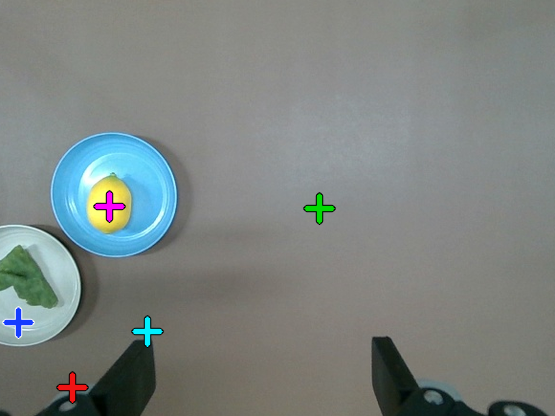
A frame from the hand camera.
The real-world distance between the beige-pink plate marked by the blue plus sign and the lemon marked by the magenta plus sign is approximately 277 millimeters.
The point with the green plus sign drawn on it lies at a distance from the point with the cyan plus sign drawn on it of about 359 millimeters.
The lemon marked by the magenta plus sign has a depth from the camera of 552 millimeters.
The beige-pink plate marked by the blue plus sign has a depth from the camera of 625 millimeters.
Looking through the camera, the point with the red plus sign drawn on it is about 643 millimeters away.
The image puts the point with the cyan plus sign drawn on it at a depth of 635 millimeters.
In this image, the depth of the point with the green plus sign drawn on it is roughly 617 millimeters.
